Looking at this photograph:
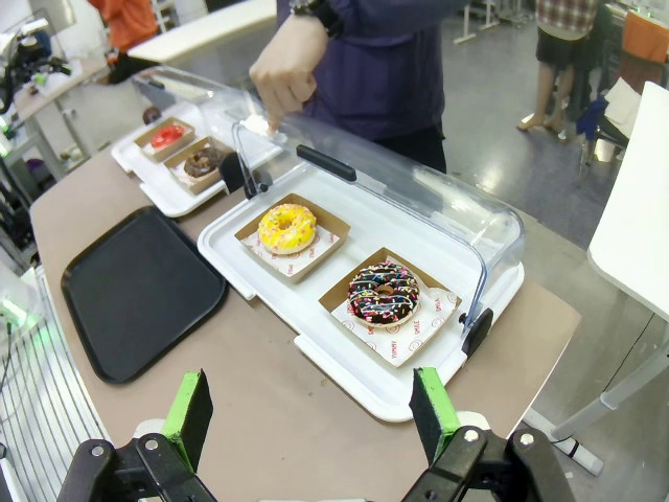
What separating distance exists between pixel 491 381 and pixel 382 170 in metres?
0.291

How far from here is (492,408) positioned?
40.5cm

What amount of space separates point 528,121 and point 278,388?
2.561 meters

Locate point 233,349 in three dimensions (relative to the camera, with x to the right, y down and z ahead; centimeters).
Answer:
(-14.0, 12.5, 49.9)

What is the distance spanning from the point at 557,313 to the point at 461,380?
18.2cm

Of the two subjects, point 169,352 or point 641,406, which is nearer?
point 169,352

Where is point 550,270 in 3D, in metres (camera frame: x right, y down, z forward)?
(0.987, 0.051, 1.535)

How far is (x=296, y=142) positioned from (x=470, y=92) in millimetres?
2751

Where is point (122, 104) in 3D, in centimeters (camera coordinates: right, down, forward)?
(-176.1, -128.8, 260.9)

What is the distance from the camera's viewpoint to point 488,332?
0.469 m

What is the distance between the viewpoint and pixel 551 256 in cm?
158.0

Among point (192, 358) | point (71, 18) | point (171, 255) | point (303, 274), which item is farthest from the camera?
point (71, 18)

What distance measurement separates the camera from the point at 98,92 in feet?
8.231

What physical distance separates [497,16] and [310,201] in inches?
188.18

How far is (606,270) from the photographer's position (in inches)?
19.34

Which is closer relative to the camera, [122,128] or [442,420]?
[442,420]

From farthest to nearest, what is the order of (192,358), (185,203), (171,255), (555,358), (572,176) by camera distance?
(572,176)
(185,203)
(171,255)
(192,358)
(555,358)

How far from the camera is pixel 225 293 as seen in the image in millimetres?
555

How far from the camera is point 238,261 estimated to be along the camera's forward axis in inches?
23.08

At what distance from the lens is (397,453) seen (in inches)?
15.23

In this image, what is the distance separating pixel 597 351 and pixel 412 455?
4.334ft

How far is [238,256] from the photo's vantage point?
1.944ft

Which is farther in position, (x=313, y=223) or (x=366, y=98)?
(x=366, y=98)
